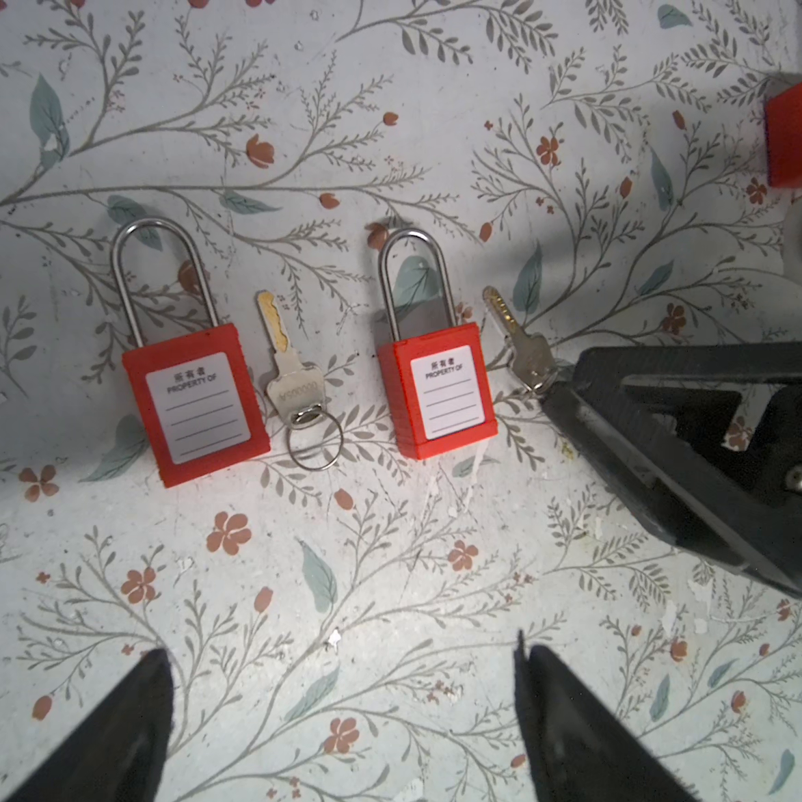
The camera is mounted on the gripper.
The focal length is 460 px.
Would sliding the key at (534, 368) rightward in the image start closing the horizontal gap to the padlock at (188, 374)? no
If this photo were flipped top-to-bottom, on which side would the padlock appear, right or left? left
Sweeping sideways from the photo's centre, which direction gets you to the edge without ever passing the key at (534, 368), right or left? left
